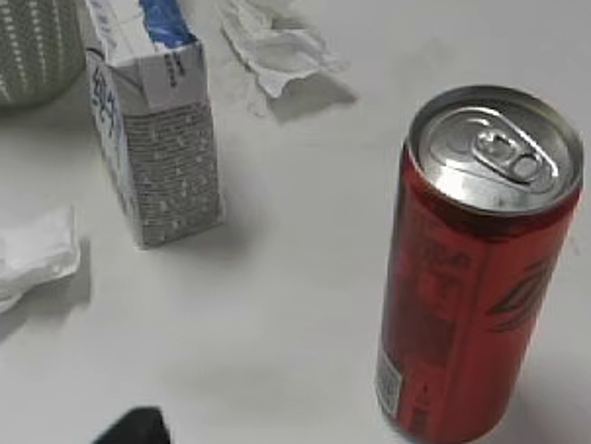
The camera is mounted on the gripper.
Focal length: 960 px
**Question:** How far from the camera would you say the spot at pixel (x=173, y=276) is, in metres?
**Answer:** 0.430 metres.

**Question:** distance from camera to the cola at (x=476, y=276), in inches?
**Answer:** 11.0 inches.

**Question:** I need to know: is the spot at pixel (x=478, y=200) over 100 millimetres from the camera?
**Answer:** Yep.

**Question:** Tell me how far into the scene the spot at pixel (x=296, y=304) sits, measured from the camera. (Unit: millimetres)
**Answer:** 417 millimetres.

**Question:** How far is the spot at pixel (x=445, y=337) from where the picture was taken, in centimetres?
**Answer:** 30.7 centimetres.

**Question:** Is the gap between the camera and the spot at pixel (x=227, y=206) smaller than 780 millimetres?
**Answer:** Yep.

